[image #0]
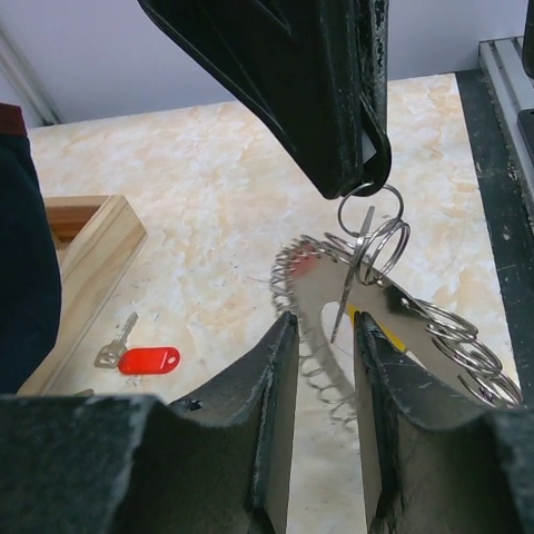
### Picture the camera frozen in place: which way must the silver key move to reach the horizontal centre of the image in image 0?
Right.

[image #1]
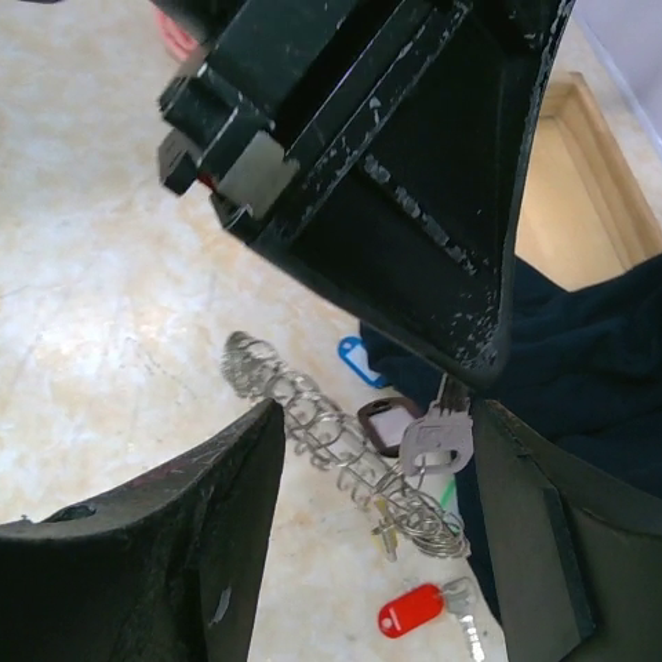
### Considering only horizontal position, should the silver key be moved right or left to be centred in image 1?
Left.

